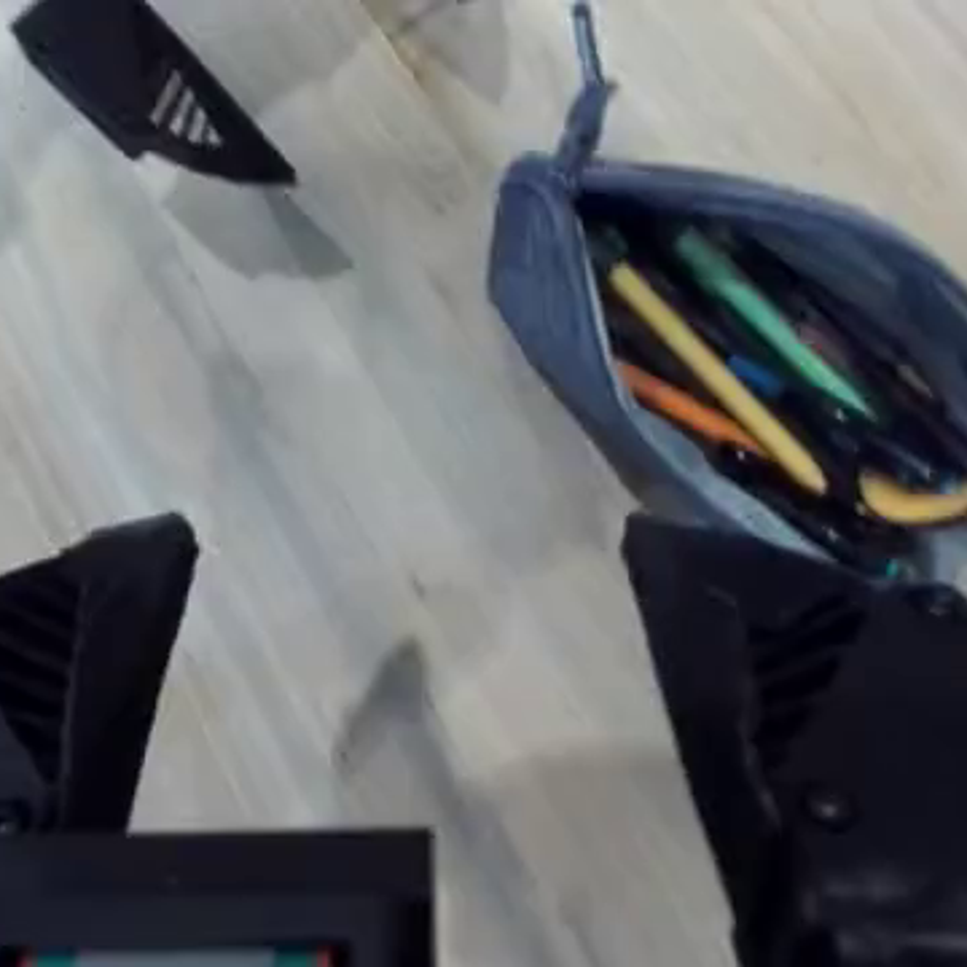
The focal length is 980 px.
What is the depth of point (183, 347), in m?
0.457
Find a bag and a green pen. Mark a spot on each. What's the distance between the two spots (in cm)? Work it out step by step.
Bag: at (938, 345), depth ≈ 34.7 cm
Green pen: at (705, 259), depth ≈ 38.4 cm
Offset across the image ≈ 8.1 cm
Depth offset = 38.4 - 34.7 = 3.7 cm
Total distance = sqrt(offset across the image^2 + depth offset^2) = sqrt(8.1^2 + 3.7^2) = 8.9 cm
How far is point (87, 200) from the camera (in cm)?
47.9
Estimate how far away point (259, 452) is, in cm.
44.2
